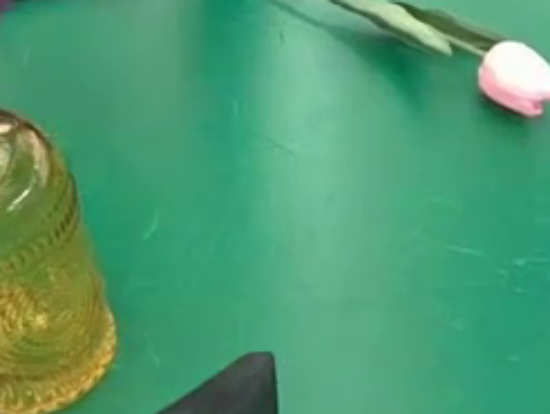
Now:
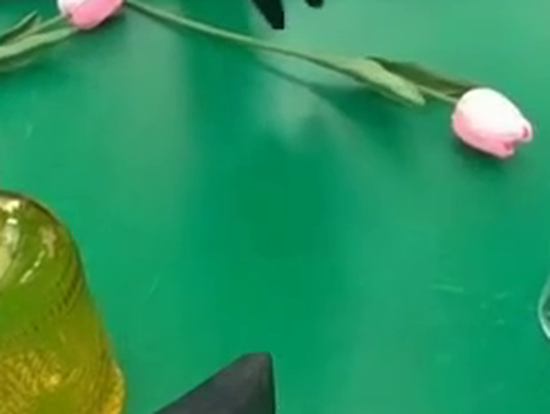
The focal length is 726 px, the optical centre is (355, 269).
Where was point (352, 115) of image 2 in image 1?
[371, 61]
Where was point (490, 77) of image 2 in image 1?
[521, 31]
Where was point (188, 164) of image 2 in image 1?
[196, 102]
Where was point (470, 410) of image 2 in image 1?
[485, 381]
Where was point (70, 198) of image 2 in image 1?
[68, 129]
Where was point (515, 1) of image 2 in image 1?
out of view
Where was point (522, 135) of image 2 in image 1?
out of view
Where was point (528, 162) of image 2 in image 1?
out of view
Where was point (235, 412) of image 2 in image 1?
on the gripper
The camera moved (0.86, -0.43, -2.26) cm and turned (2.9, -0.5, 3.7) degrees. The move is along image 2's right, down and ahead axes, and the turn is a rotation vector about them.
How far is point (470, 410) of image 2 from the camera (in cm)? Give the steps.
In image 1: (485, 381)
Lens distortion: small
Corrected for the turn = (485, 381) rotated by (-2.9, 0.5, -3.7) degrees = (501, 410)
Parallax in x = 501 - 470 = 31 px
Pixels from centre = 501 - 355 = 146 px
Depth = (focal length * move right - pixels from centre * move ahead) / parallax = (726 * 0.86 - 146 * (-2.26)) / 31 = (624.36 - (-329.96)) / 31 = 954.32 / 31 = 30.8 cm
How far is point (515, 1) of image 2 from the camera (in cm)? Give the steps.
In image 1: out of view, so can't triangulate
Estimated depth ~ 57.7 cm
